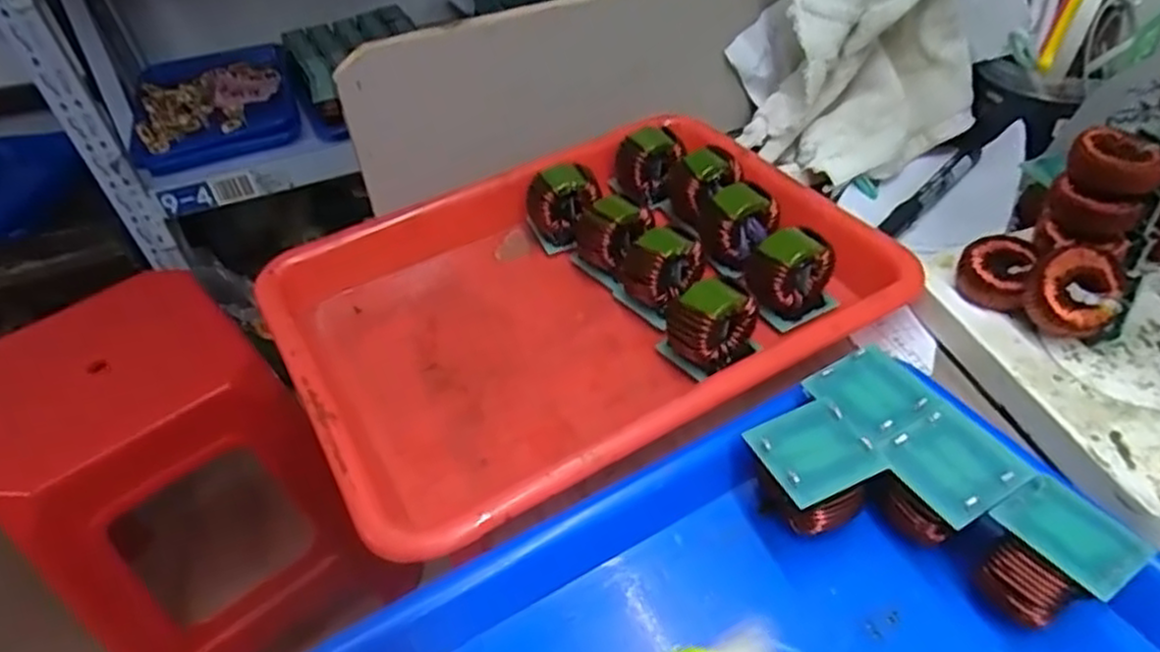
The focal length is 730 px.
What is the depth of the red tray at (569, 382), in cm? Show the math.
Endpoints: (341, 496), (911, 251)
Physical size ≈ 37.6 cm
Size in the image = √((911 - 341)² + (496 - 251)²) = 620 px
Depth = focal length · physical size / size in the image = 730 · 37.6 / 620 = 44.3 cm
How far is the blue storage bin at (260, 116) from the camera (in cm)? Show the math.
Endpoints: (129, 152), (299, 108)
Physical size ≈ 30.2 cm
Size in the image = √((299 - 129)² + (152 - 108)²) = 176 px
Depth = focal length · physical size / size in the image = 730 · 30.2 / 176 = 125.3 cm
